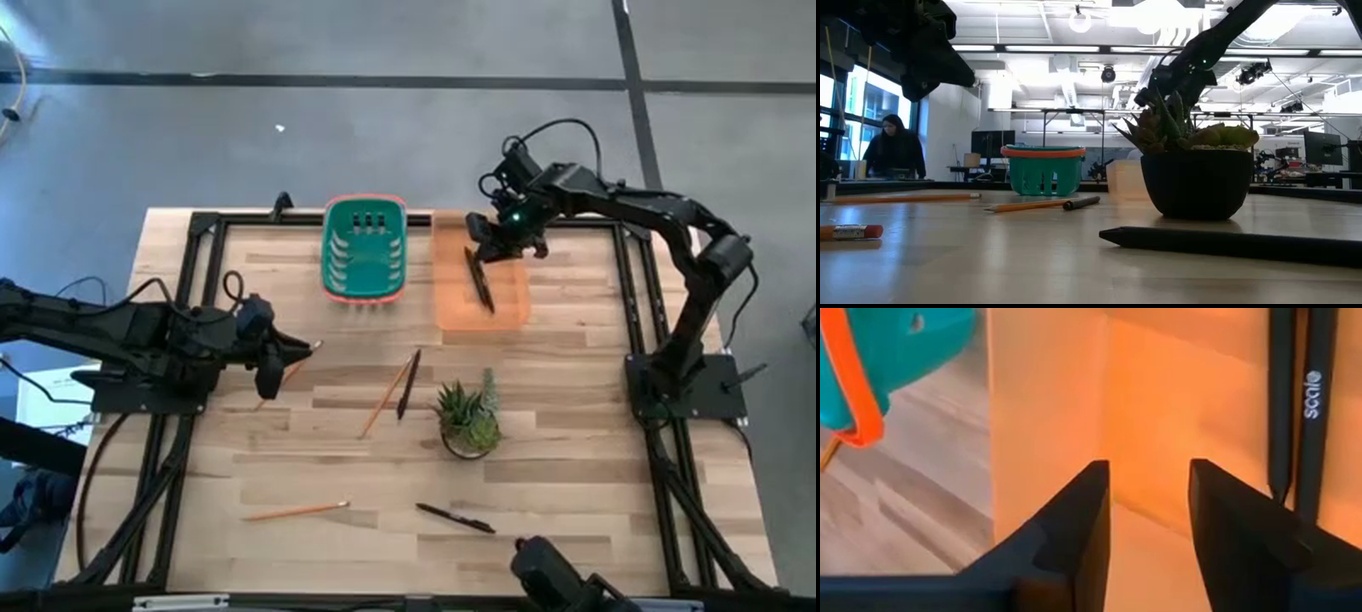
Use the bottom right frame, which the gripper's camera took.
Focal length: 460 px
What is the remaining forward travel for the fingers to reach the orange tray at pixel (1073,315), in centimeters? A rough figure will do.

Roughly 11 cm.

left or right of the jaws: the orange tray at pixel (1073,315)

Left.

